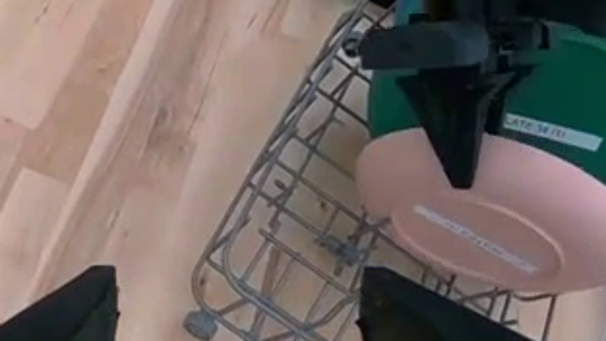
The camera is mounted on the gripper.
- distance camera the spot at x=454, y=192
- 42.9cm
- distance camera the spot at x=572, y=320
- 66.8cm
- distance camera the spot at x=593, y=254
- 43.4cm
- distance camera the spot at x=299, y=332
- 49.4cm
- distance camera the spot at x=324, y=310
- 54.6cm
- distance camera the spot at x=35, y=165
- 48.7cm
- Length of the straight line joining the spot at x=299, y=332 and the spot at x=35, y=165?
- 25.1cm
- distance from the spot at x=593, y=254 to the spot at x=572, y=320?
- 26.4cm
